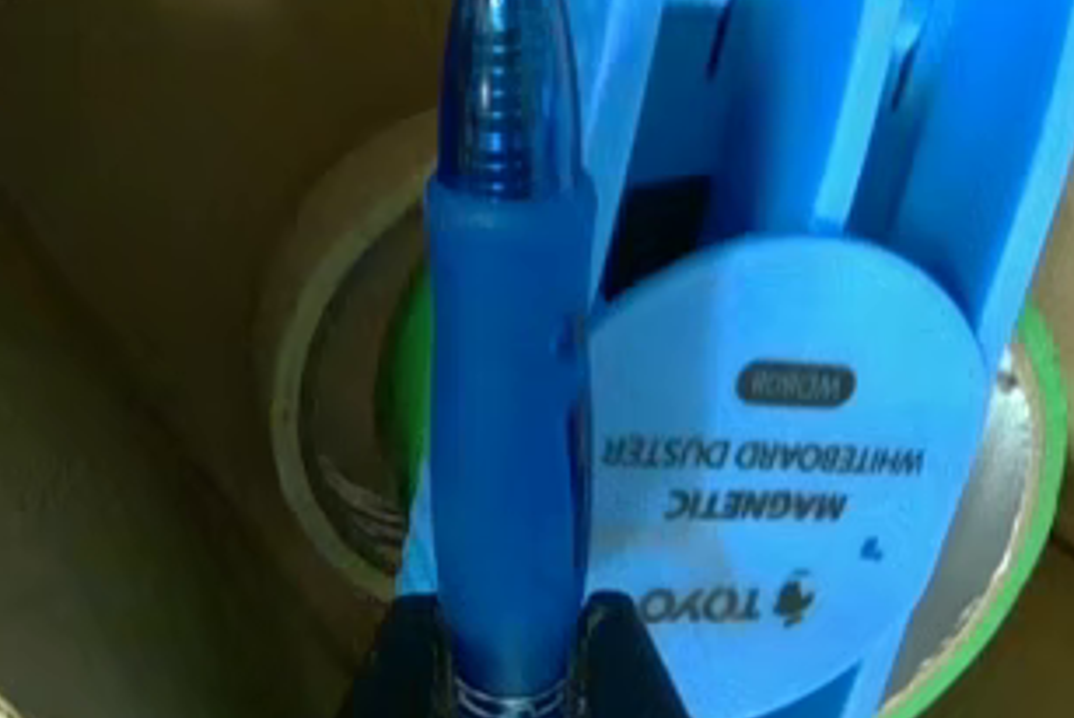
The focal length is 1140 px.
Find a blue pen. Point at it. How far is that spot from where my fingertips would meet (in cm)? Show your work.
Where the fingertips would meet: at (513, 650), depth ≈ 9.5 cm
Blue pen: at (509, 190), depth ≈ 7.1 cm
Forward = object depth - fingertip depth = 7.1 - 9.5 = -2.4 cm
Right of the fingertips ≈ 0.0 cm
Down from the fingertips ≈ -3.7 cm
Straight-line distance = √(forward² + right² + down²) = √((-2.4)² + 0.0² + (-3.7)²) = 4.4 cm
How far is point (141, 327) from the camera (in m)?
0.187
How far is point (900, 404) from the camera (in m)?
0.112
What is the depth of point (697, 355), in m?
0.103
